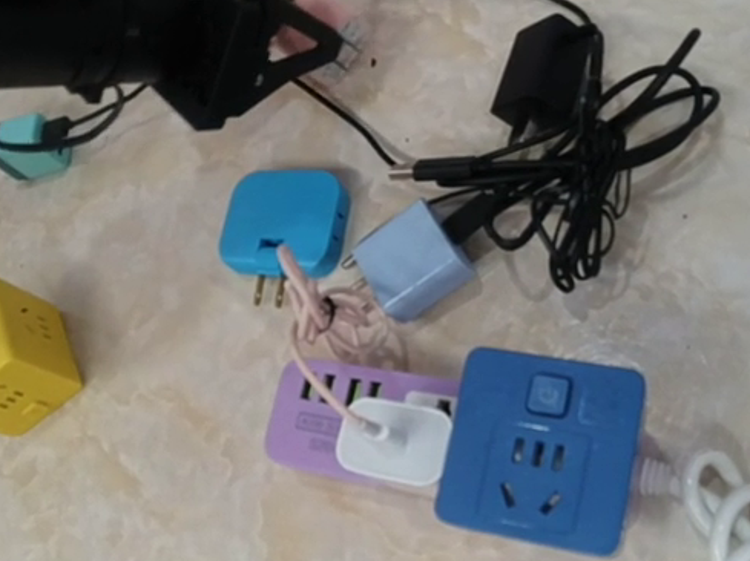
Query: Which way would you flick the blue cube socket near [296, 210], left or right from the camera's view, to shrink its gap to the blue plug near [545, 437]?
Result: right
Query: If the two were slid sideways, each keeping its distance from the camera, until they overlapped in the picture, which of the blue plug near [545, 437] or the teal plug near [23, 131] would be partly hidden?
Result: the teal plug
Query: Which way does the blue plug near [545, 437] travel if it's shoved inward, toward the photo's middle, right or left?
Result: left
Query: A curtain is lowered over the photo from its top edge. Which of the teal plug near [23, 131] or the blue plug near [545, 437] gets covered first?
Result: the teal plug
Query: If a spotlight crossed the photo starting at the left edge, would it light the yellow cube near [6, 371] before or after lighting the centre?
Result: before
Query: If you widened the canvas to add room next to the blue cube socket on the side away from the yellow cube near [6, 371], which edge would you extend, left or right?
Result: right
